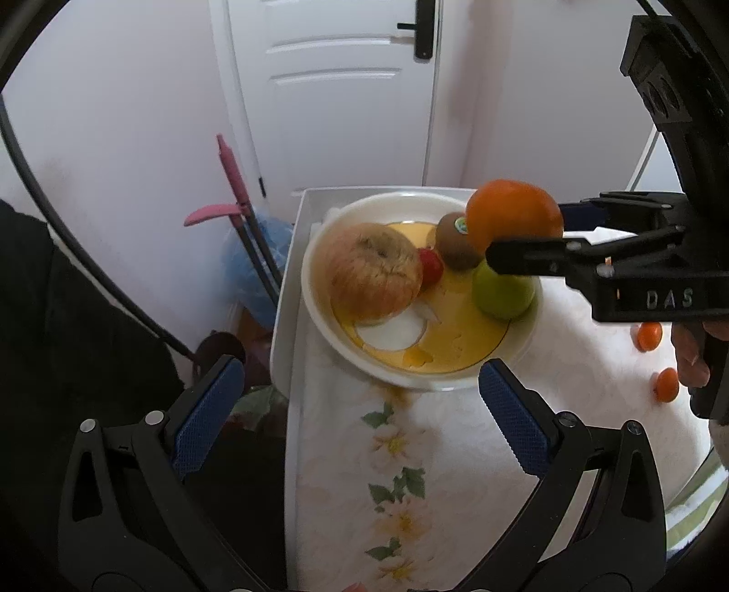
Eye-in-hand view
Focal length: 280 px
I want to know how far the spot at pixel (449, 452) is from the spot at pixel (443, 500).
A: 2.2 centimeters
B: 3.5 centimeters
B
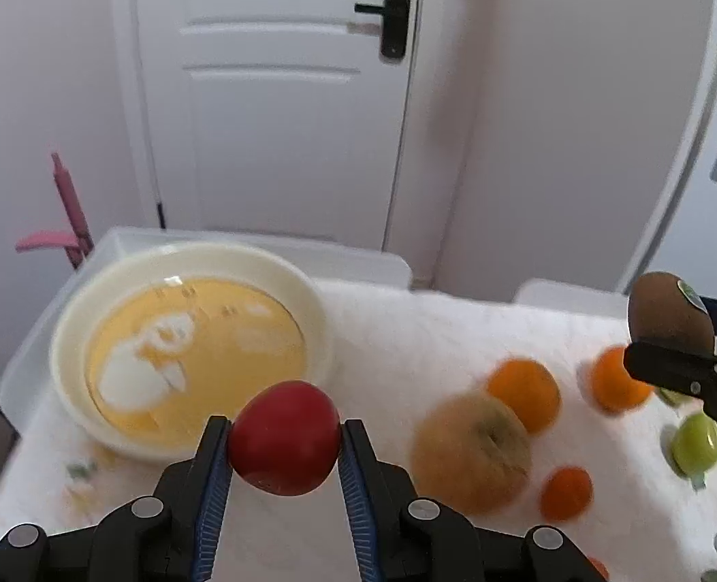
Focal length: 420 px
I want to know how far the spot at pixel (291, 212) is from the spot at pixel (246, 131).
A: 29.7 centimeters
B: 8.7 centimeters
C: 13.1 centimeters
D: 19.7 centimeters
A
